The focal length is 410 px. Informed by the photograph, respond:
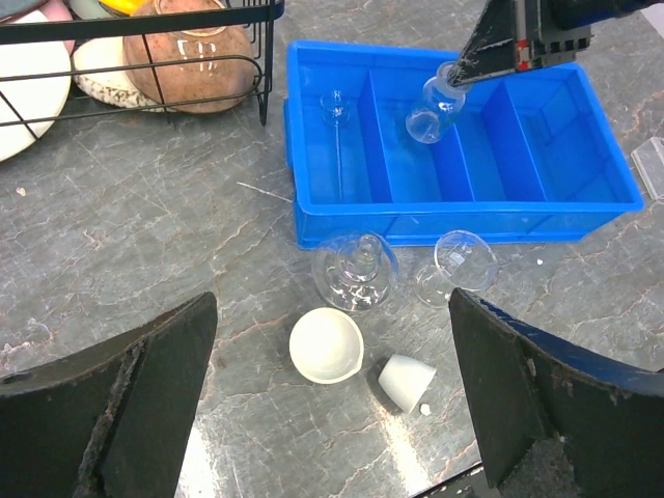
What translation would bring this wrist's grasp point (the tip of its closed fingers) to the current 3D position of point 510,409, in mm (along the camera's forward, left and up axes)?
(-51, -44, -20)

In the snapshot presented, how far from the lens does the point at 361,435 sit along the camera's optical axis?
1.146ft

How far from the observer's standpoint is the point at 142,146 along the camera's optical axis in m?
0.422

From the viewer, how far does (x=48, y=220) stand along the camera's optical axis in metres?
0.375

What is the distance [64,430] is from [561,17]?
0.342m

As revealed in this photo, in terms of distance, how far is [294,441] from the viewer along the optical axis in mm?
338

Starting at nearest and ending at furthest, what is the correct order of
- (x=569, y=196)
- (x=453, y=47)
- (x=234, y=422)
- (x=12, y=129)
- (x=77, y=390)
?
(x=77, y=390) < (x=234, y=422) < (x=12, y=129) < (x=569, y=196) < (x=453, y=47)

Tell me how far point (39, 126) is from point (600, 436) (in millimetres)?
470

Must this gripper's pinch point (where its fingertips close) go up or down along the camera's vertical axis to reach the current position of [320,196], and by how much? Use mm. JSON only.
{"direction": "up", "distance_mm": 76}

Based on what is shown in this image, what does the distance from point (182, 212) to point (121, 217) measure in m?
0.055

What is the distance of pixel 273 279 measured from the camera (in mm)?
391

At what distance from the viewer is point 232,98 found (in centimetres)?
40.5

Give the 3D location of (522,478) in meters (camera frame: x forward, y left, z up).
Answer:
(0.093, -0.043, -0.053)

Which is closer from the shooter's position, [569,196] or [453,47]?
[569,196]

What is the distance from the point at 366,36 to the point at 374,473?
0.522 m

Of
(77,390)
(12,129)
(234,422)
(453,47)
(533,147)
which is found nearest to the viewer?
(77,390)

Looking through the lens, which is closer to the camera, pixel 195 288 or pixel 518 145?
pixel 195 288

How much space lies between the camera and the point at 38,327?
338 mm

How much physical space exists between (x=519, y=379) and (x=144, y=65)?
36.3cm

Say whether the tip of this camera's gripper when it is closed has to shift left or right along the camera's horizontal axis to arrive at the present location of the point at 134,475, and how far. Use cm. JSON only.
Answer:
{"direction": "left", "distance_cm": 4.4}

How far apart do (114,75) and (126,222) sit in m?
0.151

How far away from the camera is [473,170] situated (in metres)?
0.483

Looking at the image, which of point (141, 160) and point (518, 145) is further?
point (518, 145)

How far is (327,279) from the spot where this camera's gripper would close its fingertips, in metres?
0.202

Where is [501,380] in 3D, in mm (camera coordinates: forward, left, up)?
(103, -42, -33)

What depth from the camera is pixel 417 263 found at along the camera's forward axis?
42.6 cm

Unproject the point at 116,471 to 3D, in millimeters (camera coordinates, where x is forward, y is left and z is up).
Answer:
(83, 46, -46)
